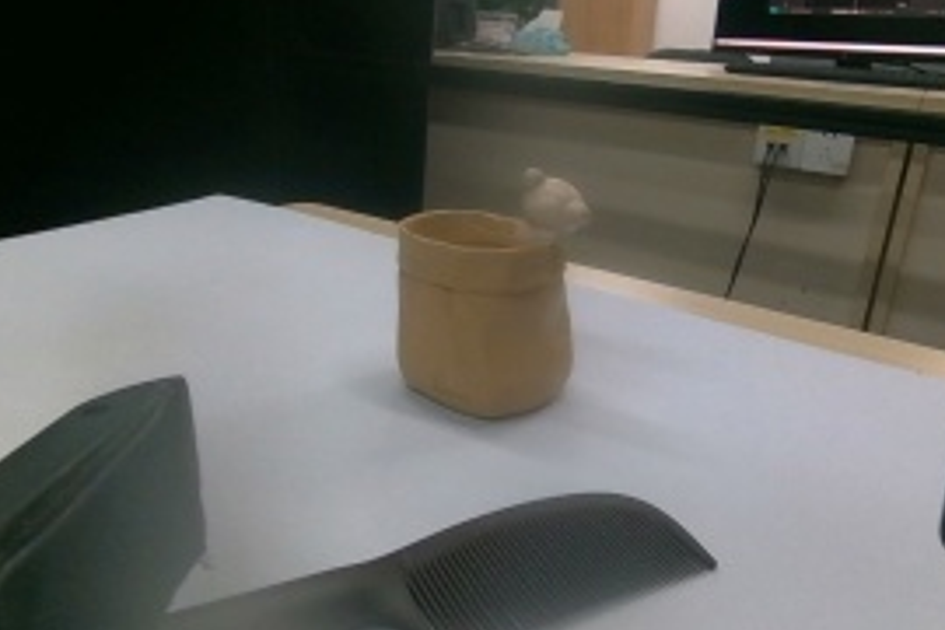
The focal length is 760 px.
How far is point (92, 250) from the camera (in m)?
0.548
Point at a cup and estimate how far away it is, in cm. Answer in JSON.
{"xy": [484, 313], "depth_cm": 32.3}
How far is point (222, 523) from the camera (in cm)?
26.8
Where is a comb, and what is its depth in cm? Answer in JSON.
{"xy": [463, 596], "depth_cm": 23.1}
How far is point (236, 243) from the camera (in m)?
0.570
